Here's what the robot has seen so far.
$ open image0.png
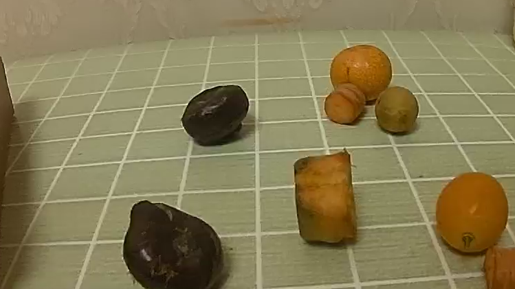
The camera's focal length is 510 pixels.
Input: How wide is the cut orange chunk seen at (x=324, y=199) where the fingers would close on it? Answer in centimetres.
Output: It measures about 2.3 cm.
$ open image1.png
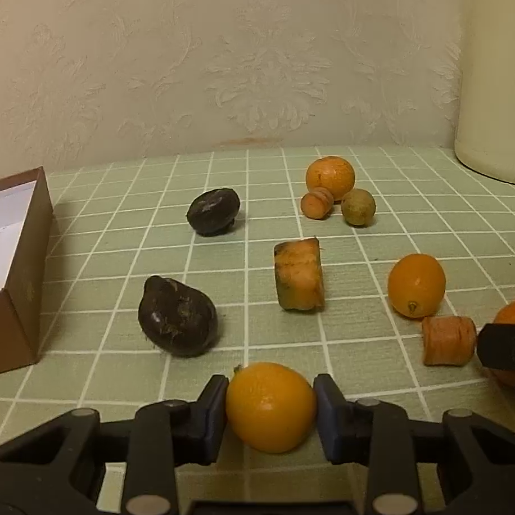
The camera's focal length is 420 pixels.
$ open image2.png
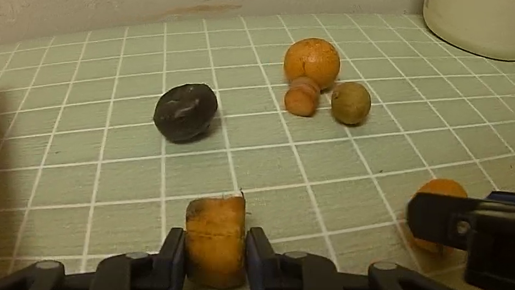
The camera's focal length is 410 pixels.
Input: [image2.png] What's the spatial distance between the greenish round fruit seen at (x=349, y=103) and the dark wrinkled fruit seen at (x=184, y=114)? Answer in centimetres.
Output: I get 9.8 cm.
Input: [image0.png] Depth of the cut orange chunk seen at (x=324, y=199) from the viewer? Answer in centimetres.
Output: It's roughly 19.4 cm from the lens.
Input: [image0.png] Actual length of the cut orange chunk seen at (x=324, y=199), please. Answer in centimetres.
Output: Roughly 3.6 cm at its longest.
